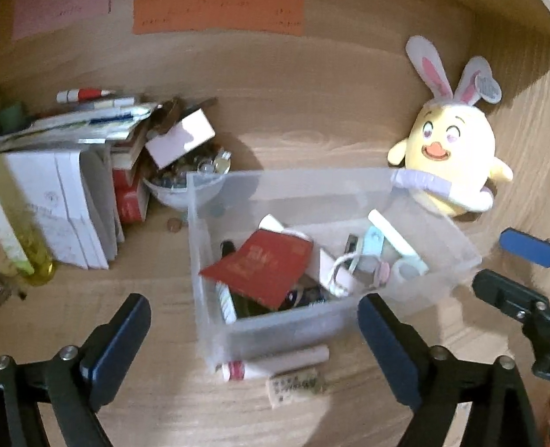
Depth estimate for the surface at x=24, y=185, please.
It's 163 millimetres away.
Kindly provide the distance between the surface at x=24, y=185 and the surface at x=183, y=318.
193 millimetres
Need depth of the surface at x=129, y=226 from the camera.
291 millimetres or so.
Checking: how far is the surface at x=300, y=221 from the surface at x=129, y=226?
Best guess: 207 millimetres.
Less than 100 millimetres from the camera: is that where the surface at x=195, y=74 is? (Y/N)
N.
